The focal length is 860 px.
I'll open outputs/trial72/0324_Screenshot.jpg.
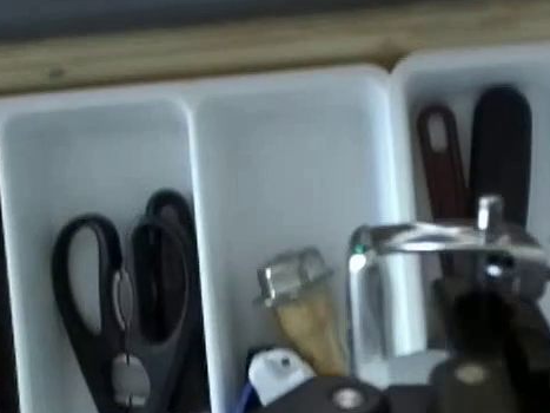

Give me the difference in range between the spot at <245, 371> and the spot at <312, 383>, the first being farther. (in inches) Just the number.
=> 12.2
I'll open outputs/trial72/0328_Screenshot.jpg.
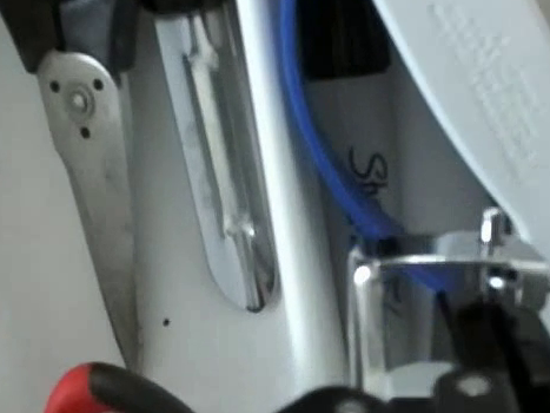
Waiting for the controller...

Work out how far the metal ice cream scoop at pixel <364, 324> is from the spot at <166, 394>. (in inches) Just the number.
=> 2.0
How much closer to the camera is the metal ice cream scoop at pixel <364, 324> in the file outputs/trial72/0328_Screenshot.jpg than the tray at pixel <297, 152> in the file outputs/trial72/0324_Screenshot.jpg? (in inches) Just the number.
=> 11.0
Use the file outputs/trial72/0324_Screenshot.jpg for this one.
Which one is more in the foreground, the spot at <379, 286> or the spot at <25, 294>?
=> spot at <379, 286>
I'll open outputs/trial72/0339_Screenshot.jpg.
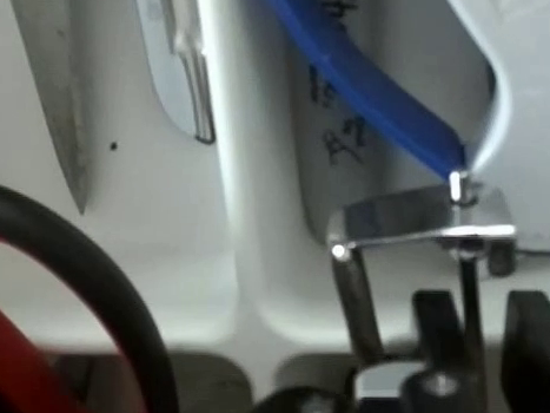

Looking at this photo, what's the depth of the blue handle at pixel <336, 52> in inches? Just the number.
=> 7.1
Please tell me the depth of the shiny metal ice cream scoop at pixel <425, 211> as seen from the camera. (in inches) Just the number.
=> 6.5
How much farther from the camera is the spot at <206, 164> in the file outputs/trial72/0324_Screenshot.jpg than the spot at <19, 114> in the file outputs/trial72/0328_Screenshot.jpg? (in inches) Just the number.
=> 7.3
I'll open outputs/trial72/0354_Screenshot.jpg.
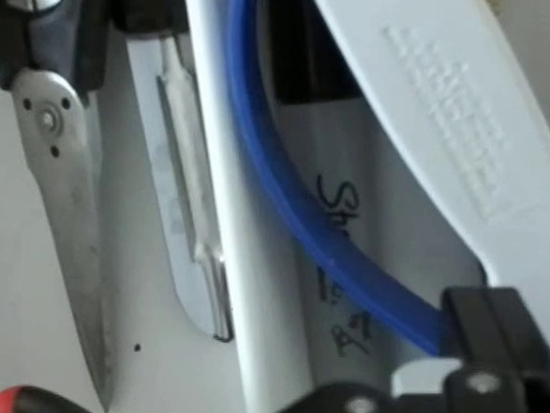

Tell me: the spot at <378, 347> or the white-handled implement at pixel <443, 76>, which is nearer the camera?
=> white-handled implement at pixel <443, 76>
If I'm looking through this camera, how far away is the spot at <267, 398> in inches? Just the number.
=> 7.9
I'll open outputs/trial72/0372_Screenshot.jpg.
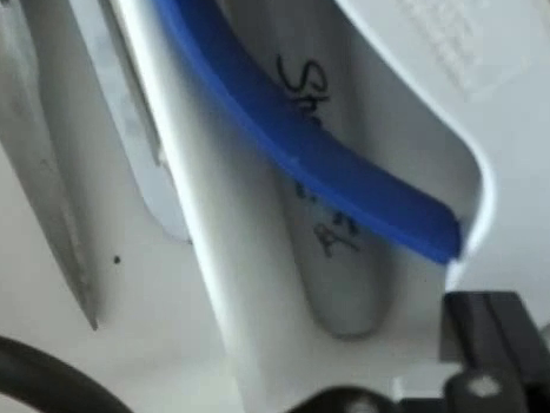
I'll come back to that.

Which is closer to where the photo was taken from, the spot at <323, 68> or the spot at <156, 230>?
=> spot at <323, 68>
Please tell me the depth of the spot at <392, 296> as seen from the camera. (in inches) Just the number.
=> 8.1
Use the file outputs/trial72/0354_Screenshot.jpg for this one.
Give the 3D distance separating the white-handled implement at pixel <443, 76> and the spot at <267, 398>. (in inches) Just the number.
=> 3.3
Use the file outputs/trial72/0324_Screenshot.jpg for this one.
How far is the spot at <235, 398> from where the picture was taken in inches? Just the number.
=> 16.5
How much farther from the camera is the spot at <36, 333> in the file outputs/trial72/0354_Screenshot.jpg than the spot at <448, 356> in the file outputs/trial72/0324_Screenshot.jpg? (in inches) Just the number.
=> 4.3
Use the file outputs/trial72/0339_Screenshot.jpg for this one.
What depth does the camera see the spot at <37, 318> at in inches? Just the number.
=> 8.1
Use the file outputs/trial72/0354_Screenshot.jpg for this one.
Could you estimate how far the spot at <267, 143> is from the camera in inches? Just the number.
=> 7.6
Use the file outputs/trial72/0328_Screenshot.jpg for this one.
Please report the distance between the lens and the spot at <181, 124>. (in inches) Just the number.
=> 9.0
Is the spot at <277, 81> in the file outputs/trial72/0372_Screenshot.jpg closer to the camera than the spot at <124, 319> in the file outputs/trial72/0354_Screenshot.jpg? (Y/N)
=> Y
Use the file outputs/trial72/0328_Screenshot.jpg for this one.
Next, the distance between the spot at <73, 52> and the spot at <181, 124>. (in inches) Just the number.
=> 1.2
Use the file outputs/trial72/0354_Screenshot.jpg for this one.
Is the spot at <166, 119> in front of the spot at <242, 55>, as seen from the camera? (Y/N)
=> N
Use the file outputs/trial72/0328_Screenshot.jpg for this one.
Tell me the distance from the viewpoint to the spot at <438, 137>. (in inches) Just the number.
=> 8.9
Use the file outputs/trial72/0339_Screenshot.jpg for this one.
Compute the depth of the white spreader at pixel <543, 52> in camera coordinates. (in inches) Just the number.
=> 6.7
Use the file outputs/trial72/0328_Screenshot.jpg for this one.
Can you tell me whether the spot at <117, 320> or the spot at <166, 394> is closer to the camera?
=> spot at <166, 394>
